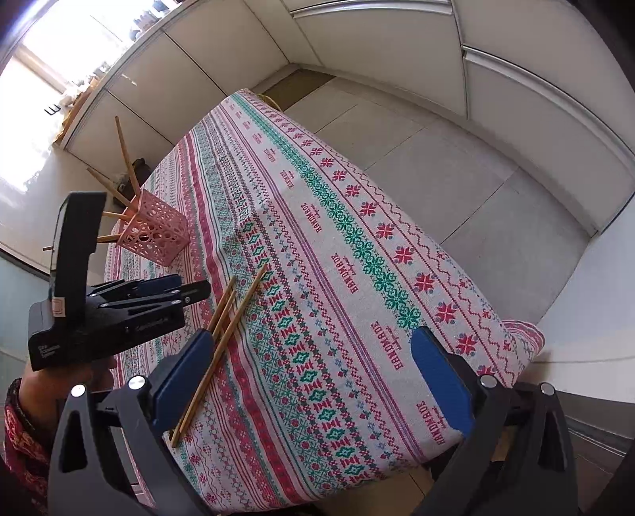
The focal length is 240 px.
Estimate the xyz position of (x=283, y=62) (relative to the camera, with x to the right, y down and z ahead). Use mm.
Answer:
(-167, -1138, 1031)

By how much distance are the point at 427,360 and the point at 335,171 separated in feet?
0.716

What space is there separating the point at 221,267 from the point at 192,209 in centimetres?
16.3

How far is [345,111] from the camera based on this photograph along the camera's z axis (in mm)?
774

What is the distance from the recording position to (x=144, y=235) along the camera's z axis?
0.288m

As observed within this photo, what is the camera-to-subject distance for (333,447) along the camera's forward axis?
0.154 metres

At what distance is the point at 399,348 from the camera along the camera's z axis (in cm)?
16.5

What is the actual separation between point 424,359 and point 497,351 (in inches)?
3.64

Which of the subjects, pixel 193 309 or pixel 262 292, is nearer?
pixel 262 292

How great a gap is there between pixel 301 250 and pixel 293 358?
0.336 ft

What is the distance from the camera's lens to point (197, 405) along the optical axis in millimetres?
227

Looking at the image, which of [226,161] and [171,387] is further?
[226,161]

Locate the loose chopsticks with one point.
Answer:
(231, 330)

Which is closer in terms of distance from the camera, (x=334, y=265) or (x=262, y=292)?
(x=334, y=265)

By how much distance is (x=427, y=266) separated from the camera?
0.176 metres

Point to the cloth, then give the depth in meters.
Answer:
(337,258), 0.217 meters

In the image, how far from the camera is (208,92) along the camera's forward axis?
977 mm

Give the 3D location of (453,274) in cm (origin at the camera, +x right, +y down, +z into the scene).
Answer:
(10.8, 0.9, 16.8)

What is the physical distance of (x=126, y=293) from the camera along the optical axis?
18.7 centimetres
